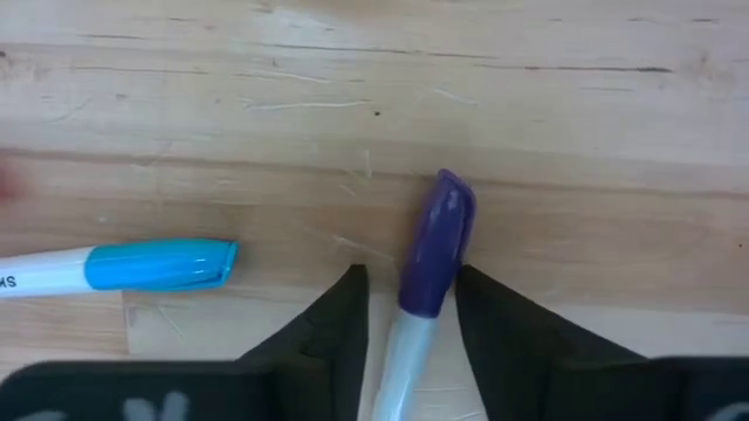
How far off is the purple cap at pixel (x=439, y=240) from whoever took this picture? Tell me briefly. Approximately 0.098 m.
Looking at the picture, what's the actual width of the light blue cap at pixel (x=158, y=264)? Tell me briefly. 0.013 m
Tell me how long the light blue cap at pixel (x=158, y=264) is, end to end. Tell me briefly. Around 0.038 m long.
